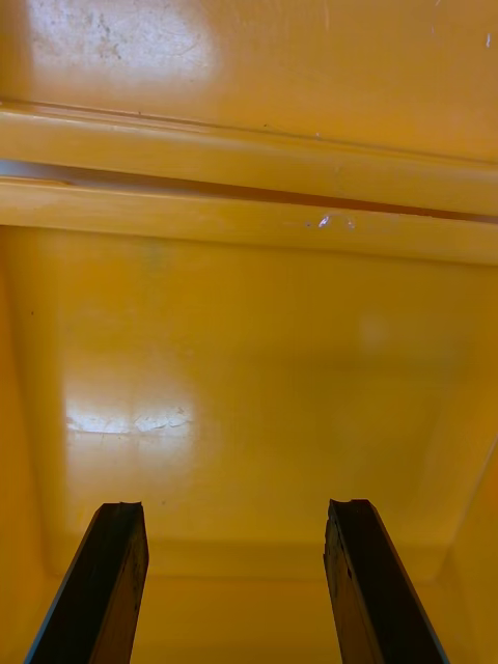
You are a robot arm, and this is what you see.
Could you estimate how much farther the surface at [265, 469] is from the camera than the surface at [105, 150]? A rough figure will do. Tell me briefly. By about 5 in.
Could you estimate how much farther the bin floor located at [250, 342] is from the camera than the surface at [308, 247]? A rough figure will do. Tell me briefly. By about 3 in.
Could you estimate how much farther the surface at [362, 477] is from the camera than the surface at [101, 248]? A rough figure will do. Tell me briefly. By about 3 in.
Tell me how far into the scene the surface at [89, 459] sits, measured from the camera. A rough figure will do. Tell me briefly. I'd say 10 in.
How far apart are the surface at [105, 150] and the bin floor located at [250, 342] in real space, point to point? A rough figure will do. Tell me briefly. I get 5 in.
What's the depth to the surface at [228, 355]? A rough figure will do. Tell me briefly. Looks like 9 in.
